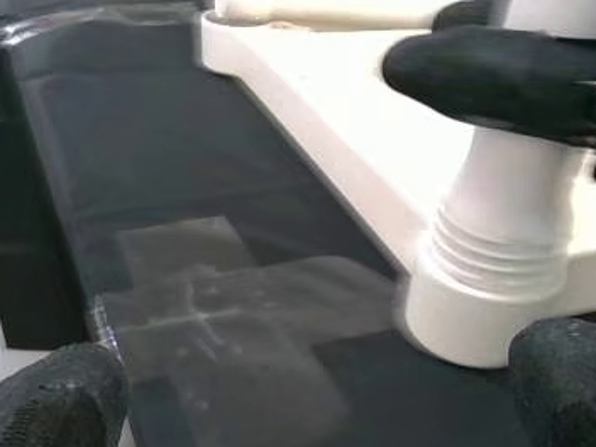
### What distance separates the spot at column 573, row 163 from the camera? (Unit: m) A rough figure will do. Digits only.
0.25

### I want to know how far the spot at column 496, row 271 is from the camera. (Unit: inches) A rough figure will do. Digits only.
10

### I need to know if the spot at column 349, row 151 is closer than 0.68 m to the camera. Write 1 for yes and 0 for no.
1

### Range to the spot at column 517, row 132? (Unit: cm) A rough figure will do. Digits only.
23

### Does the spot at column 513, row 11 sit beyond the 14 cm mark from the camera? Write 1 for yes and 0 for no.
1

